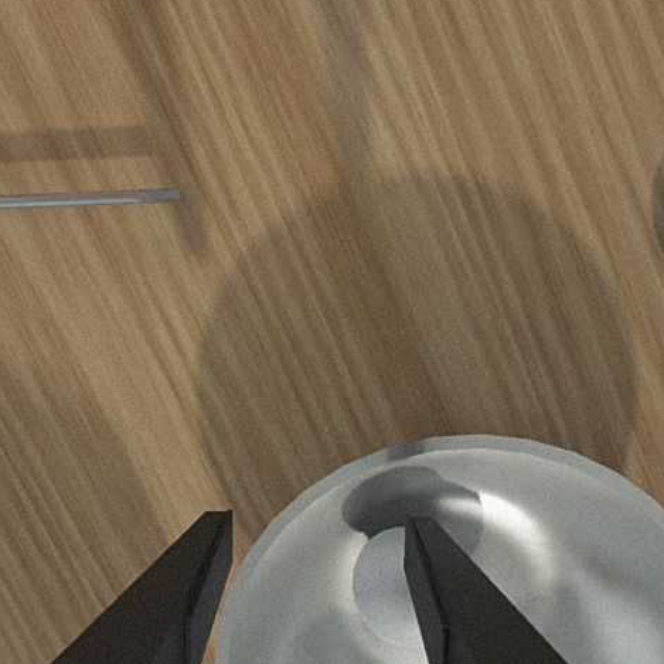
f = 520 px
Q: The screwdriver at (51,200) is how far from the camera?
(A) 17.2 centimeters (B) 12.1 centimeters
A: B
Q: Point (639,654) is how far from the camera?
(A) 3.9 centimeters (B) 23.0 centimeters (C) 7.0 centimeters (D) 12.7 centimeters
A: D
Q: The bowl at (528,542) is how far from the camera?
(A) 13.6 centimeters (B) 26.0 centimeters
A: A
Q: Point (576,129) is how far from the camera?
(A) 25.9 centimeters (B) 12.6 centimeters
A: B
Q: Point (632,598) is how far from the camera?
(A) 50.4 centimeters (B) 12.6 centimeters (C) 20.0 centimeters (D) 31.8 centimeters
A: B
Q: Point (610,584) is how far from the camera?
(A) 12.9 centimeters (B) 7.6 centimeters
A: A
